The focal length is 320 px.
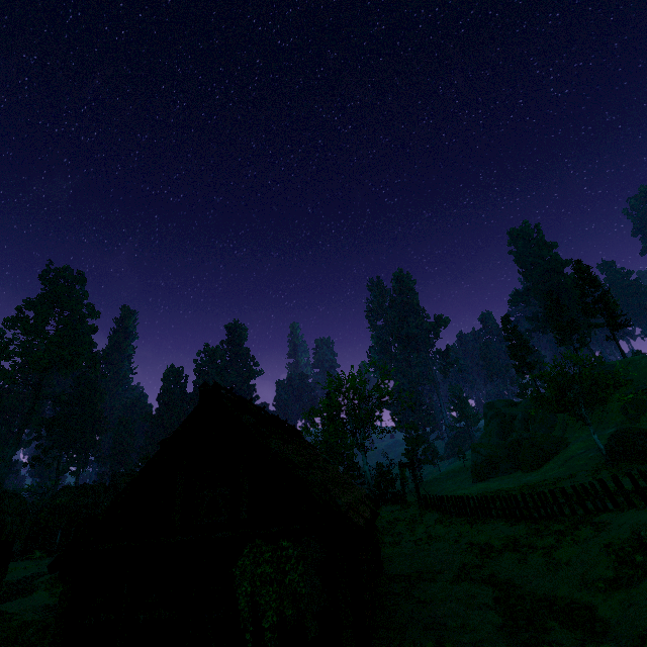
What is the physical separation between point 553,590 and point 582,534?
9.11 feet

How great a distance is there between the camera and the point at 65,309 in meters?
72.2

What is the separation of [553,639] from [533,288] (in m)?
78.9

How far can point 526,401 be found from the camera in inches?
2269

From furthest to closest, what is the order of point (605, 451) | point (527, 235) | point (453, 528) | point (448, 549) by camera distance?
point (527, 235)
point (605, 451)
point (453, 528)
point (448, 549)

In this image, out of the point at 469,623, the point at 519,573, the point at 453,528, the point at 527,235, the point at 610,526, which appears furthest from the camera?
the point at 527,235

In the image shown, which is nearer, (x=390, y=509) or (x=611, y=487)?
(x=611, y=487)

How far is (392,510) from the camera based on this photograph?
97.9ft

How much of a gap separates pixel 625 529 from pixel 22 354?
86.5 meters

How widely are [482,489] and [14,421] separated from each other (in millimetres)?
98917

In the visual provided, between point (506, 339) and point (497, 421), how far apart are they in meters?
17.0

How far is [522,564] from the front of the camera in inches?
562

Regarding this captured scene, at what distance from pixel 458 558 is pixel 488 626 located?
7363 millimetres

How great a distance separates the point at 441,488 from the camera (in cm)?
4716

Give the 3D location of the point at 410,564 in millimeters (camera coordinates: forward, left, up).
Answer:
(18188, -4916, -13555)

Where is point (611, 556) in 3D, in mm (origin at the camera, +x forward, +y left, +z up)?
(11219, -9974, -8081)

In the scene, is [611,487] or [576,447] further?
[576,447]

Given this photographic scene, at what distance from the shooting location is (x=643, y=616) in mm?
8789

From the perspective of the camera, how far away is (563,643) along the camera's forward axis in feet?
29.4

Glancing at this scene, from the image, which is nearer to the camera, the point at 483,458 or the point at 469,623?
the point at 469,623

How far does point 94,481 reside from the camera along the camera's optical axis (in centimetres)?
7488

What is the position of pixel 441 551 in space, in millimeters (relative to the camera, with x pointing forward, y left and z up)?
(18391, -6695, -12960)

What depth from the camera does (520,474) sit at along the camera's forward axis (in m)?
40.7
